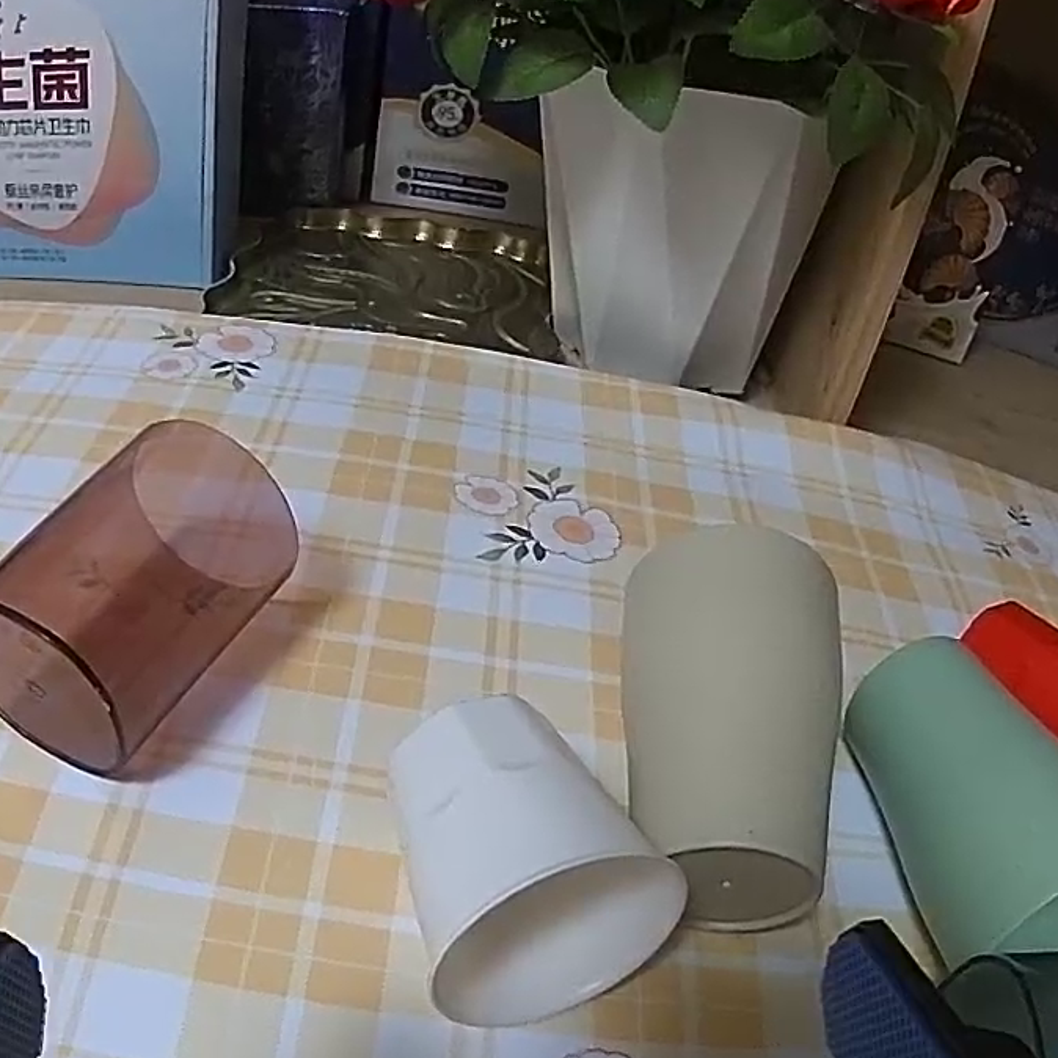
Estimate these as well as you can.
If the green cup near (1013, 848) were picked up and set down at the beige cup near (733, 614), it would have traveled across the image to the left.
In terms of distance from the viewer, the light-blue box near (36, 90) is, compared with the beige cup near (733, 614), farther.
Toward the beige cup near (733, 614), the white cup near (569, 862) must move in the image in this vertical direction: up.
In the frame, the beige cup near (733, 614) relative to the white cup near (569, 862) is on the right.
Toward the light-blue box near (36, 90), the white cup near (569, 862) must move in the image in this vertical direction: up.
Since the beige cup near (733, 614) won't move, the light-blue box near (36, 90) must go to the right in the image to meet it.
